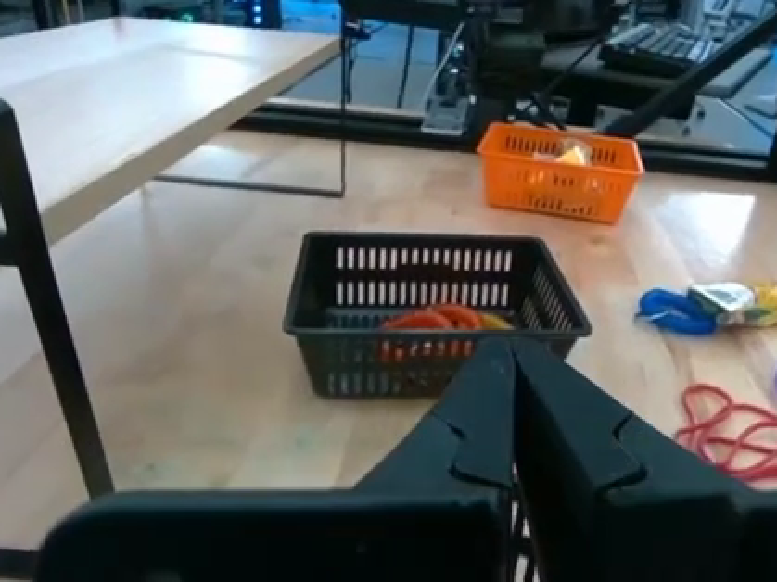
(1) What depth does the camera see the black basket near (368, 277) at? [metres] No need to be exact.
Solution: Close to 0.40 metres.
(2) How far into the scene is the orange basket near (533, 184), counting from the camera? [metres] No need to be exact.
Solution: 0.57 metres, roughly.
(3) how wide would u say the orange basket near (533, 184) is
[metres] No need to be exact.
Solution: It's about 0.14 metres across.
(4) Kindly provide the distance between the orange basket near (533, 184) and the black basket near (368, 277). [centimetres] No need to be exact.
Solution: approx 23 centimetres
